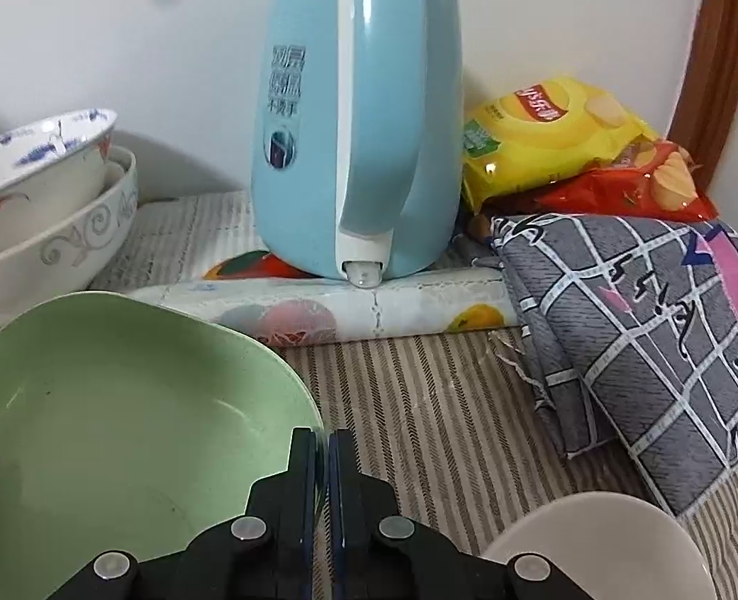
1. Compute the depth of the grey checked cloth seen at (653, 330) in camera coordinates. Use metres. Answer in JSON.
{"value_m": 0.219}
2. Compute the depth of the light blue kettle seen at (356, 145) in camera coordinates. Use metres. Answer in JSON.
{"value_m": 0.166}
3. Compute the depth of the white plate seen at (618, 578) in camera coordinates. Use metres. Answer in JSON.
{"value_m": 0.131}
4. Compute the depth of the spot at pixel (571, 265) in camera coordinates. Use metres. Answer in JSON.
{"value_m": 0.219}
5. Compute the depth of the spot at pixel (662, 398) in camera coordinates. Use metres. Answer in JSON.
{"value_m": 0.165}
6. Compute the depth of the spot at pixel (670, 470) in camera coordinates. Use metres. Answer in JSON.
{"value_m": 0.153}
